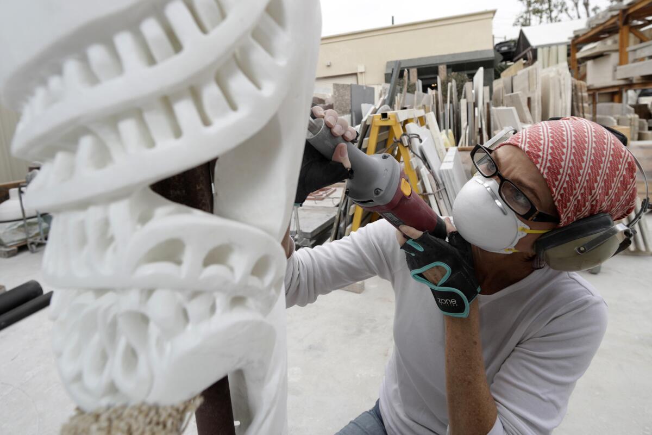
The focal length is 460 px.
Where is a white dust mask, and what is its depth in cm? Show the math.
Pixel: (488, 217)
Edge pixels: (461, 189), (517, 251)
Size in pixels = √((517 − 461)² + (251 − 189)²) = 84 px
True size ≈ 12.2 cm
Distance = focal length × true size ÷ size in pixels = 460 × 12.2 ÷ 84 = 66.8 cm
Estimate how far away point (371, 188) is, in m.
0.645
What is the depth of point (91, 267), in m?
0.364
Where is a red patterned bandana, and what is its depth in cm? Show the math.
Pixel: (581, 167)
Edge pixels: (528, 127), (633, 208)
Size in pixels = √((633 − 528)² + (208 − 127)²) = 133 px
True size ≈ 17.6 cm
Distance = focal length × true size ÷ size in pixels = 460 × 17.6 ÷ 133 = 60.9 cm
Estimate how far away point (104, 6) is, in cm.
33.3
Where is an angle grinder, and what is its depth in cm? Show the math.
Pixel: (378, 183)
Edge pixels: (308, 126), (444, 238)
Size in pixels = √((444 − 308)² + (238 − 126)²) = 176 px
True size ≈ 25.0 cm
Distance = focal length × true size ÷ size in pixels = 460 × 25.0 ÷ 176 = 65.3 cm
